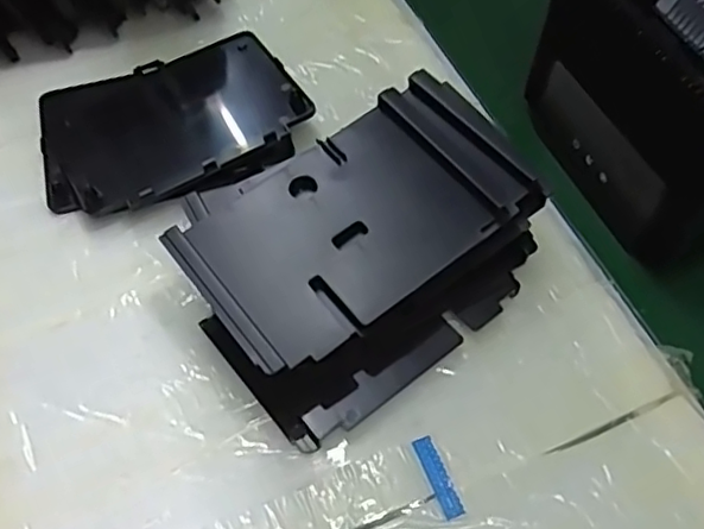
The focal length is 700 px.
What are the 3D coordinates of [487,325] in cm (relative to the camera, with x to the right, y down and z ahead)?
(8.9, 4.0, 46.0)

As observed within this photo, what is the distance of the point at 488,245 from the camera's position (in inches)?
17.55

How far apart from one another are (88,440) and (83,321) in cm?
8.6

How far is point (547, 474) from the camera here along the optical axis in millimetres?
410

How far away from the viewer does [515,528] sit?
393 mm

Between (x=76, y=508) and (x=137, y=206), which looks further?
(x=137, y=206)

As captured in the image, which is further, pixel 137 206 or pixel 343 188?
pixel 137 206

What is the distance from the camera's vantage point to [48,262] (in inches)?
19.87

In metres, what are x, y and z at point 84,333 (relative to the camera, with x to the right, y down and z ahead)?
(-0.179, 0.046, 0.470)

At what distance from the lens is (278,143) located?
0.53m

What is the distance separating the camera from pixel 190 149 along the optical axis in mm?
532

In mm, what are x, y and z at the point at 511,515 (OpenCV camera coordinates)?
(91, 143, 396)

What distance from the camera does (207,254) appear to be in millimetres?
427

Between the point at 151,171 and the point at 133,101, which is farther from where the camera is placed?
the point at 133,101

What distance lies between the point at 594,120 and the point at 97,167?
1.226ft

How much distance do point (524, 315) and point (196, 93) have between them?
0.32 metres

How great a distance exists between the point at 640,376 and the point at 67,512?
36.0cm

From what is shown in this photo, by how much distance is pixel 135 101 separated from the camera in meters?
0.58

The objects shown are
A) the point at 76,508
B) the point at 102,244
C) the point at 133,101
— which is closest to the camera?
the point at 76,508

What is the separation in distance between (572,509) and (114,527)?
0.865ft

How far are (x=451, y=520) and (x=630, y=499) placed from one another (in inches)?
4.15

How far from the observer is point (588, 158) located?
0.52 m

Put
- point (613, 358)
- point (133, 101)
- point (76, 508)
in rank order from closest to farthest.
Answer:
point (76, 508) < point (613, 358) < point (133, 101)
